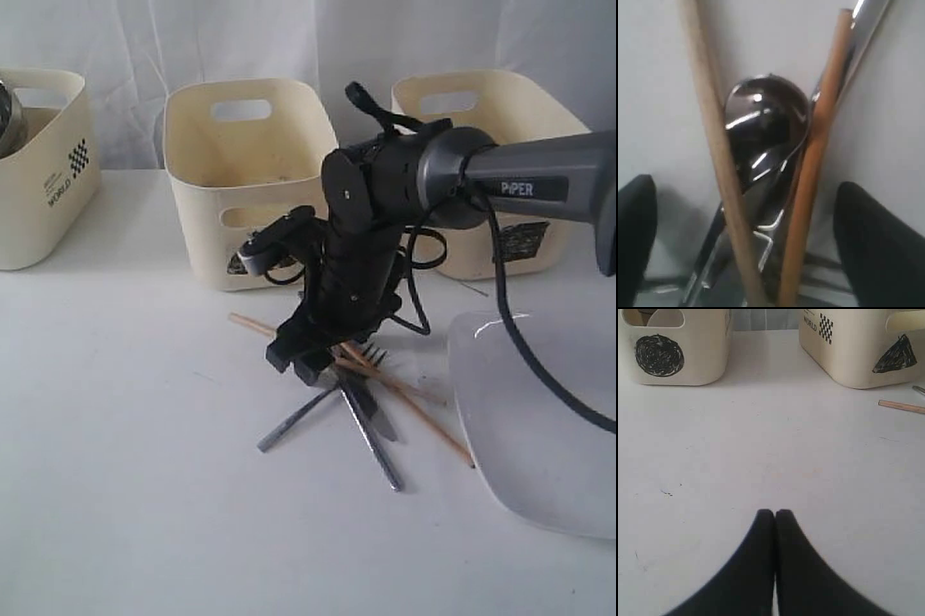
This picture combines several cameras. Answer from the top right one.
My fingers reach the spoon at pixel x=767, y=119 once I move 0.5 cm to the right, 3.9 cm up and 0.2 cm back.
